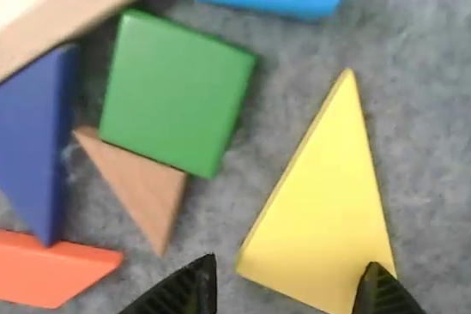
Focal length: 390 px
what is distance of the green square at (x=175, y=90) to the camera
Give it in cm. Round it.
11 centimetres.
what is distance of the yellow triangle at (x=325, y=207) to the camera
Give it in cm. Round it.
13 centimetres.
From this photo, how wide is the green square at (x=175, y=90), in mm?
37 millimetres.
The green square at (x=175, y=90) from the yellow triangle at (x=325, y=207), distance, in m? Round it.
0.06 metres.
